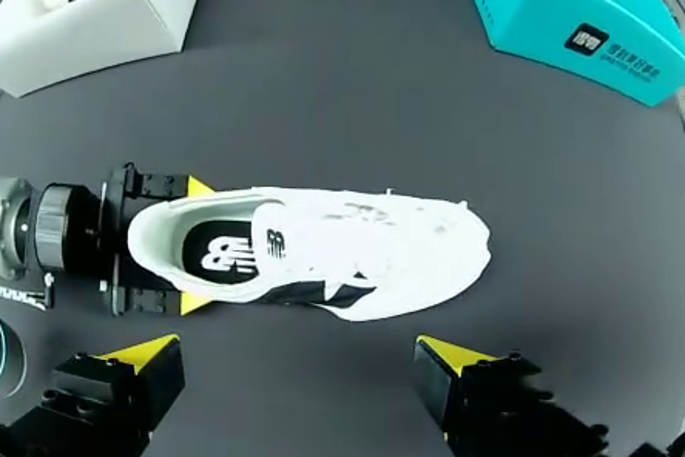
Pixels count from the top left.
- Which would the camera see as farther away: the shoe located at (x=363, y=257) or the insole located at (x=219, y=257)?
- the insole
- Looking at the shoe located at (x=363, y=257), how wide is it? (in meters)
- 0.083 meters
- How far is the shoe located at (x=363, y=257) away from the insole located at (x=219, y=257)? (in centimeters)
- 12.2 centimeters
